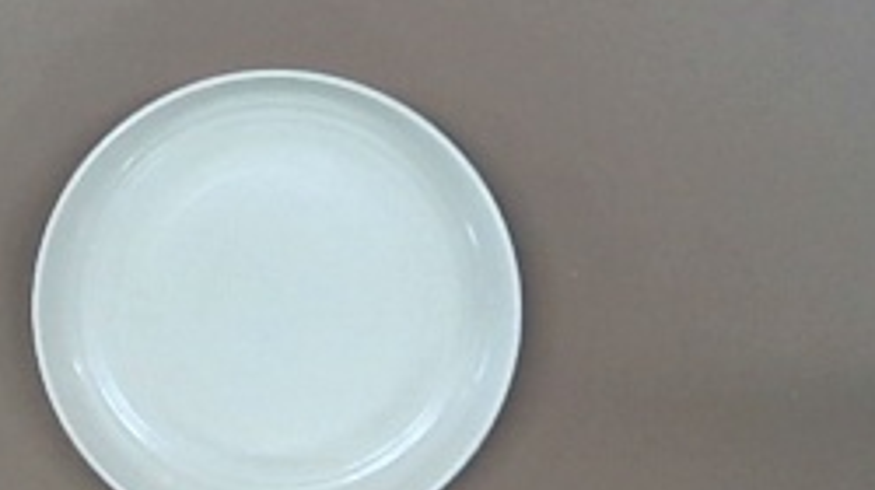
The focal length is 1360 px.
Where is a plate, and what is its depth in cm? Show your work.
Pixel: (278, 288)
Opposite edges: (33, 309), (519, 309)
Span in the image = 519 - 33 = 486 px
Actual span ≈ 19.9 cm
Distance from the camera = focal length · actual span / span in the image = 1360 · 19.9 / 486 = 55.7 cm
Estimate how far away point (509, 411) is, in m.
0.579
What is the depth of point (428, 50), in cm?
55.8
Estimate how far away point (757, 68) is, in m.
0.556
